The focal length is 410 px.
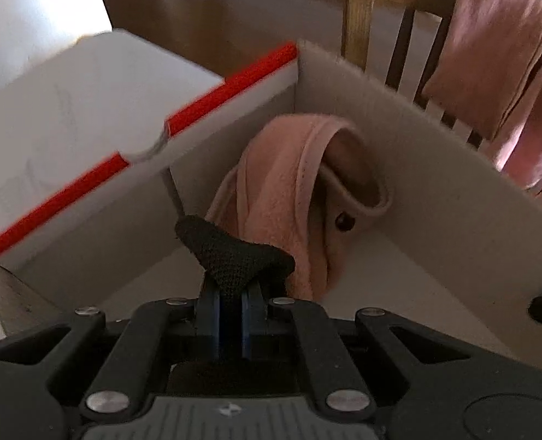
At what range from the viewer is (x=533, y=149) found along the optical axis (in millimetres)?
453

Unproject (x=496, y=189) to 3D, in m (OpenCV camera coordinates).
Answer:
(0.110, -0.012, 0.177)

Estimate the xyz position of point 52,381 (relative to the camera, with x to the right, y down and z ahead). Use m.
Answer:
(-0.038, 0.030, 0.062)

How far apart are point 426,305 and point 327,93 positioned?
14.9cm

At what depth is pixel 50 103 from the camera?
0.361 metres

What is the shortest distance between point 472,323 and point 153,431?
0.243 meters

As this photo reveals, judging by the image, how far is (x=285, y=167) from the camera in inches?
7.81

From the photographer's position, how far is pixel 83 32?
1.078 meters

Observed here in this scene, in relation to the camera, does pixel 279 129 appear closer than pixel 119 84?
Yes

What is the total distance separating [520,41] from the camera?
0.401 m

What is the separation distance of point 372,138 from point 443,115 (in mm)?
437

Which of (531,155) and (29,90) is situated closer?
(29,90)

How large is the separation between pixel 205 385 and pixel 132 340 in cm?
4.3

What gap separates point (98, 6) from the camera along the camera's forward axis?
1062mm

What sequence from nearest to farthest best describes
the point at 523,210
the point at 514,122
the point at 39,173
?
the point at 523,210 < the point at 39,173 < the point at 514,122

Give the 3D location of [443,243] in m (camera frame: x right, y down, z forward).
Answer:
(0.105, 0.016, 0.233)

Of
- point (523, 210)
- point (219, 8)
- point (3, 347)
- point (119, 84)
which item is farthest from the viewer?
point (219, 8)

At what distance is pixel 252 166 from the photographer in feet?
0.696

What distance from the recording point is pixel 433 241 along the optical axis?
0.783ft

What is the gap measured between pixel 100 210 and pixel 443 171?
0.587 ft

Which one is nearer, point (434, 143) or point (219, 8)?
point (434, 143)

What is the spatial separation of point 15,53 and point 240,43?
2.974ft

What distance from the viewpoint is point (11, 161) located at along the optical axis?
32.5cm
